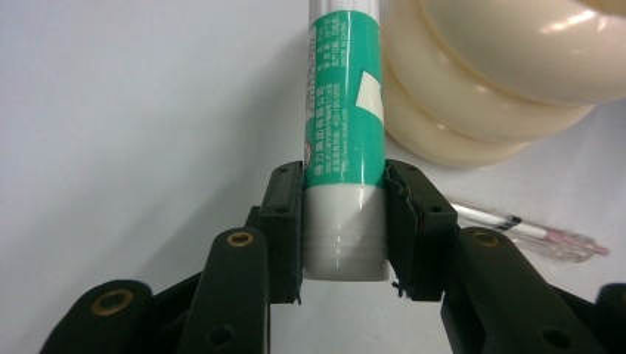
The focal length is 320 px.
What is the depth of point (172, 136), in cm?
16.3
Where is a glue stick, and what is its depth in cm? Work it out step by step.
Position in the image: (344, 238)
Edges: (306, 140), (383, 140)
Size in the image = 383 − 306 = 77 px
Actual size ≈ 2.1 cm
Distance from the camera = focal length × actual size / size in the image = 320 × 2.1 / 77 = 8.7 cm
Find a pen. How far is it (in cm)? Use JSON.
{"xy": [567, 247], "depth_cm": 17.1}
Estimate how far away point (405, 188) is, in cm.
7.6
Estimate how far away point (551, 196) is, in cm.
18.3
